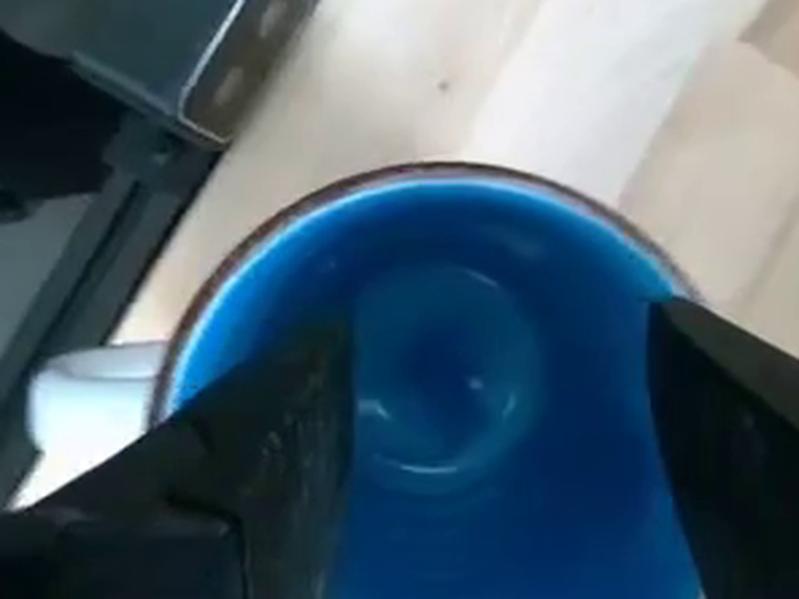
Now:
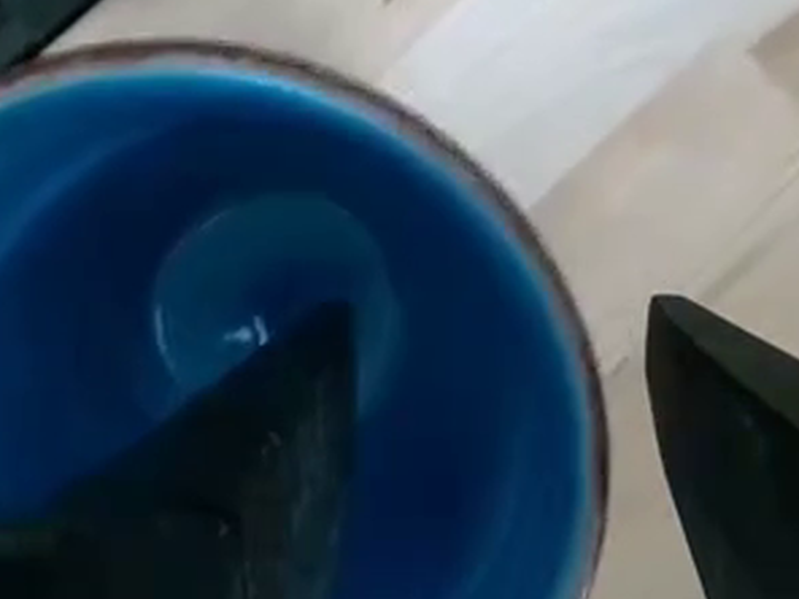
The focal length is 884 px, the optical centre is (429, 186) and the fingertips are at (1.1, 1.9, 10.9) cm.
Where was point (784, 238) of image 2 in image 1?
out of view
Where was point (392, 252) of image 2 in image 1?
[513, 288]
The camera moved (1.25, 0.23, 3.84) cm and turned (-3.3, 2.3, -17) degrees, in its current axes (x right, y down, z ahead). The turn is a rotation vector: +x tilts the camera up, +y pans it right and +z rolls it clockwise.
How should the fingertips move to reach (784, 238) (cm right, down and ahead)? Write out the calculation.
In image 1: out of view, so can't triangulate
Depth by eye ≈ 19.6 cm
Right of the camera = (x - centre x) × depth / focal length = (784 - 429) × 19.6 / 884 = 7.9 cm
Down from the camera = (y - centre y) × depth / focal length = (238 - 186) × 19.6 / 884 = 1.2 cm
Offset = (right, down, depth) - fingertips = (7.9, 1.2, 19.6) - (1.1, 1.9, 10.9) = (6.8, -0.7, 8.7) cm
Between the fingers? no
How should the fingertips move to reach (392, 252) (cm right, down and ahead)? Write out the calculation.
In image 1: (513, 288)
Lens distortion: small
Corrected for the turn = (513, 288) rotated by (3.3, -2.3, 17) degrees = (452, 252)
Shift in x = 452 - 392 = 60 px
Pixels from centre = 452 - 429 = 23 px
Depth = (focal length × move right - pixels from centre × move ahead) / shift = (884 × 1.25 - 23 × 3.84) / 60 = (1105 - 88.32) / 60 = 1016.68 / 60 = 16.9 cm
Right of the camera = (x - centre x) × depth / focal length = (392 - 429) × 16.9 / 884 = -0.7 cm
Down from the camera = (y - centre y) × depth / focal length = (252 - 186) × 16.9 / 884 = 1.3 cm
Offset = (right, down, depth) - fingertips = (-0.7, 1.3, 16.9) - (1.1, 1.9, 10.9) = (-1.8, -0.6, 6.0) cm
Between the fingers? no
